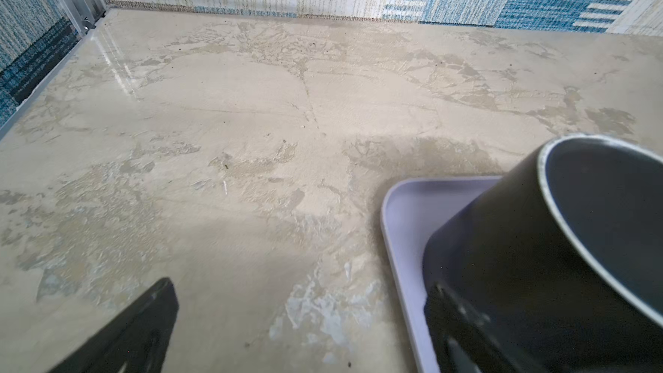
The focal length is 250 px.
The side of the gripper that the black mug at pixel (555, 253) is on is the right.
